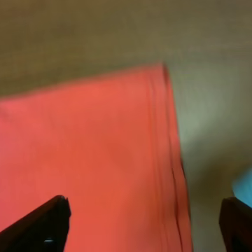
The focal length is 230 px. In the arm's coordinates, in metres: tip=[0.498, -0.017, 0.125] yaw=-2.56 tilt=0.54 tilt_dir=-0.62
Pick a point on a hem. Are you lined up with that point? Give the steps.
Hem: pixel (167, 141)
Where the gripper would land: (173, 170)
Gap right in the picture ≈ -0.005 m
Gap up in the picture ≈ 0.029 m
Picture right, in the arm's axes = (cos(yaw), sin(yaw)) = (cos(-2.56), sin(-2.56)) = (-0.836, -0.549)
Picture up, in the arm's axes = (-sin(yaw), cos(yaw)) = (0.549, -0.836)
Move = gap right × picture right + gap up × picture up = -0.005 × (-0.836, -0.549) + 0.029 × (0.549, -0.836) = (0.020, -0.021) m
Goal = tip + move = (0.498, -0.017) + (0.020, -0.021) = (0.518, -0.038) m
Length of the move = √(0.020² + (-0.021)²) = 0.029 m
Lined up (within 0.02 m)? 0.029 ≥ 0.02, so no
